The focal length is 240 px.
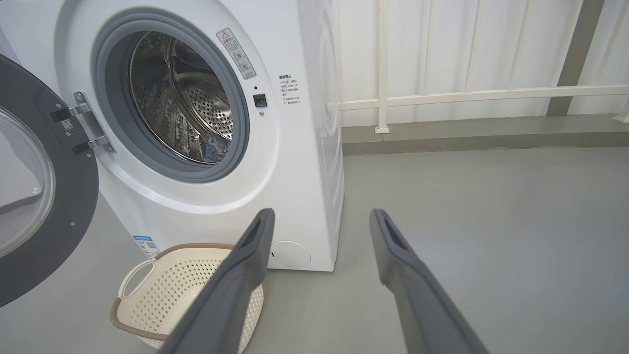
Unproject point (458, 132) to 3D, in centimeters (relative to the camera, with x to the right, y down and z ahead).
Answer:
(63.2, -19.0, 104.4)

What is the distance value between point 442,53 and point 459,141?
0.37 metres

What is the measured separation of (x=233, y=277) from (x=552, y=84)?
4.572 feet

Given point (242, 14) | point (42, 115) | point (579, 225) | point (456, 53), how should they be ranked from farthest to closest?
point (456, 53), point (579, 225), point (42, 115), point (242, 14)

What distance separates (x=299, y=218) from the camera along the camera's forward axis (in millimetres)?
508

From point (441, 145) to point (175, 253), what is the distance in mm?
1062

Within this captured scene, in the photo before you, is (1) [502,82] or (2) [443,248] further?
(1) [502,82]

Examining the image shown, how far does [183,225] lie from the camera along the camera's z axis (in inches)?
23.05

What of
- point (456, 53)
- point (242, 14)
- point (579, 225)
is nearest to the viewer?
point (242, 14)

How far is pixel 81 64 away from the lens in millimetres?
420

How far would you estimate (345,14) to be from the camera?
93.8 cm

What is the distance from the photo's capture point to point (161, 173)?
53.4cm

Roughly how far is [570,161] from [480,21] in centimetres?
62.8

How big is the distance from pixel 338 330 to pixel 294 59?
50.1 centimetres

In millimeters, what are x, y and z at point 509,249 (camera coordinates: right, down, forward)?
(486, 179, 585)

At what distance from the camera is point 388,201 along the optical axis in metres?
0.82

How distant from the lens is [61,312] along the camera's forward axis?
0.61 metres

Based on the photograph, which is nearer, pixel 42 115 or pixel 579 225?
pixel 42 115

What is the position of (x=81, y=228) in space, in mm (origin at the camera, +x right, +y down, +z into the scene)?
(-459, 103, 469)

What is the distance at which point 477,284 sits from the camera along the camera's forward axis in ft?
1.70

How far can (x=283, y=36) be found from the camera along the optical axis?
13.45 inches

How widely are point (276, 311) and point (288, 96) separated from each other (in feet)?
1.49
